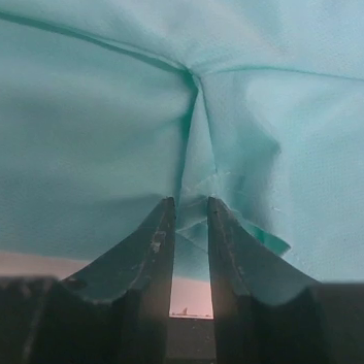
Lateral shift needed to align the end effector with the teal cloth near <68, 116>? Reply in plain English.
Seen from the wrist camera, the teal cloth near <68, 116> is offset from the fingertips by 0.04 metres left.
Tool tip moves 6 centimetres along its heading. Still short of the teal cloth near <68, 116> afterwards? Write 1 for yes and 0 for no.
0
